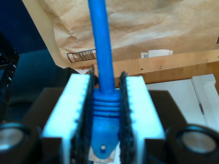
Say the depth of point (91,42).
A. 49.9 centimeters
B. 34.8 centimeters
A.
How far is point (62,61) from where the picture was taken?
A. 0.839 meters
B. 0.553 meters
B.
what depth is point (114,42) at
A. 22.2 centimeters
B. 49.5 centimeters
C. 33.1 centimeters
B.
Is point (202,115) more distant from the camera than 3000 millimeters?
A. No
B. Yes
A.
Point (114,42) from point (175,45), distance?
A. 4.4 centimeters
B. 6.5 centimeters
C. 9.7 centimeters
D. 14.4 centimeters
D.
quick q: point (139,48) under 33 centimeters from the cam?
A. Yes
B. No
B.
